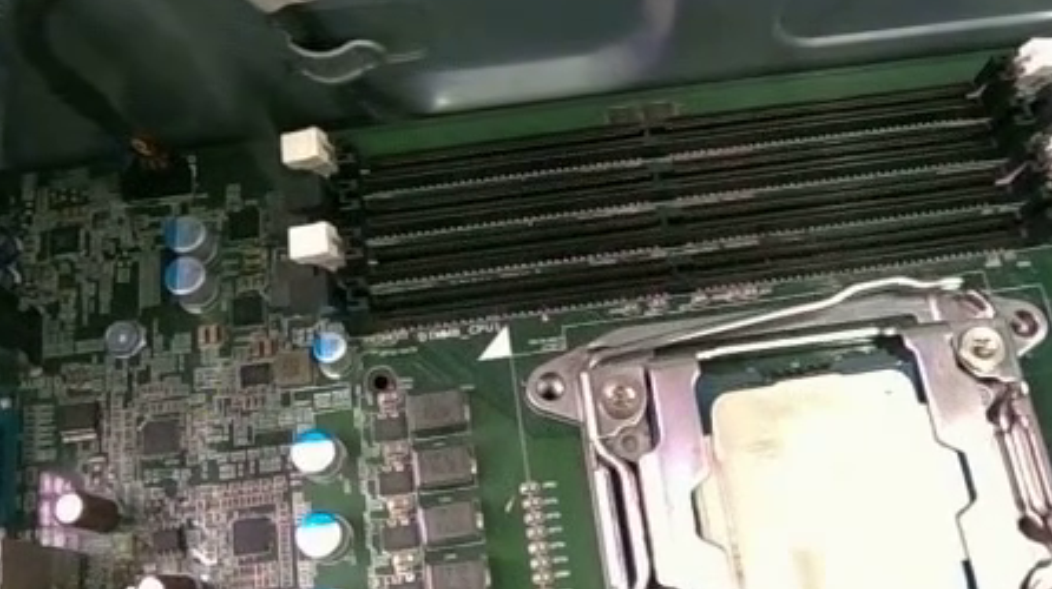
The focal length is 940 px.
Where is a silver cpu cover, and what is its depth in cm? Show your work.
Location: (836, 526)
Edges: (610, 582), (1040, 441)
Size in the image = √((1040 − 610)² + (582 − 441)²) = 453 px
True size ≈ 8.3 cm
Depth = focal length × true size ÷ size in the image = 940 × 8.3 ÷ 453 = 17.2 cm
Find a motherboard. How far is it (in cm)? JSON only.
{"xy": [352, 418], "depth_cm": 17.9}
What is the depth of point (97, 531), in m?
0.170
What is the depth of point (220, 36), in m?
0.168
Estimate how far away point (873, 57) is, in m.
0.202
